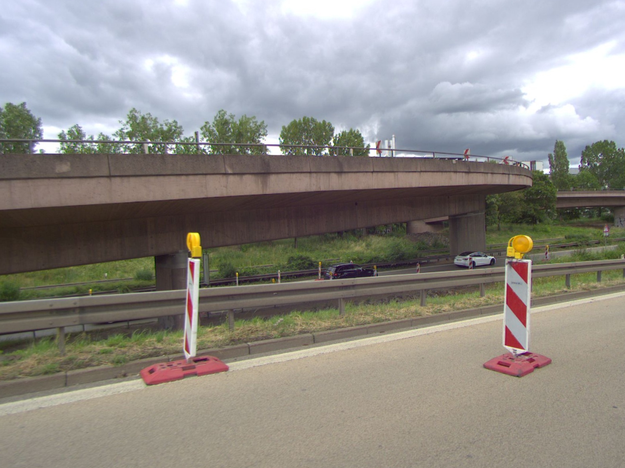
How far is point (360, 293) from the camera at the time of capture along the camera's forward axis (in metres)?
6.76

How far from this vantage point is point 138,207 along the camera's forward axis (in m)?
12.4

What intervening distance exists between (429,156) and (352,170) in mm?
4926

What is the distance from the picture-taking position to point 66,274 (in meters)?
41.6

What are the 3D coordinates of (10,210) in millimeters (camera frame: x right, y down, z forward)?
(-7442, -558, 9953)

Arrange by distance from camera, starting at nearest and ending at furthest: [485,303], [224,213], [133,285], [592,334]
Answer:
[592,334] < [485,303] < [224,213] < [133,285]

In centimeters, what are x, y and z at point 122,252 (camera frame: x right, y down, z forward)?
(-661, 64, 1388)

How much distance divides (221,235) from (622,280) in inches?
550

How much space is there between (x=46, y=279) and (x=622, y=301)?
46.0 meters

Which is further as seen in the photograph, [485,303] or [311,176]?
[311,176]

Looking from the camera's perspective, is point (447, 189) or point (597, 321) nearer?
point (597, 321)

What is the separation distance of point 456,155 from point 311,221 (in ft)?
32.6

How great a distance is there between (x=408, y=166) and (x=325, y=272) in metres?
15.0

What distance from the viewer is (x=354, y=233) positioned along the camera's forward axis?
209 ft

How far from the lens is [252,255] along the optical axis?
50178 millimetres

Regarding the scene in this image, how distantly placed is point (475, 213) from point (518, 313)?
140ft

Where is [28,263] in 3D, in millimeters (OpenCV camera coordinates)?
(-8841, 877, 12550)

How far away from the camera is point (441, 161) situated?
18.2m

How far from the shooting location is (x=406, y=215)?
2331 centimetres

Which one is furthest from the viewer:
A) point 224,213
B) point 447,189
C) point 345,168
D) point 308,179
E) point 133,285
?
point 133,285

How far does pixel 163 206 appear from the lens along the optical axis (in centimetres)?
1301

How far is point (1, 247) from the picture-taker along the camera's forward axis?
12.2 metres

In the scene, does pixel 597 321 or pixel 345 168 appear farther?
pixel 345 168
